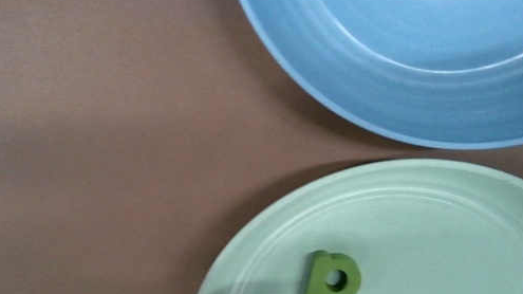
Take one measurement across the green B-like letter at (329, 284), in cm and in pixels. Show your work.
Real size ≈ 2.4 cm
Opposite edges: (308, 281), (357, 290)
Size in pixels = √((357 - 308)² + (290 - 281)²) = 50 px
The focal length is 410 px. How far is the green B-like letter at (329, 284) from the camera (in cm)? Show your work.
Distance from the camera = focal length · real size / size in pixels = 410 · 2.4 / 50 = 19.7 cm
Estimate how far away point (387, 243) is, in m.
0.196
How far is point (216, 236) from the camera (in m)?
0.207
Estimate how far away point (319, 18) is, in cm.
16.6
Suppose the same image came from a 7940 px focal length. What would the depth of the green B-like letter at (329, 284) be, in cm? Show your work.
Distance from the camera = focal length · real size / size in pixels = 7940 · 2.4 / 50 = 381.1 cm
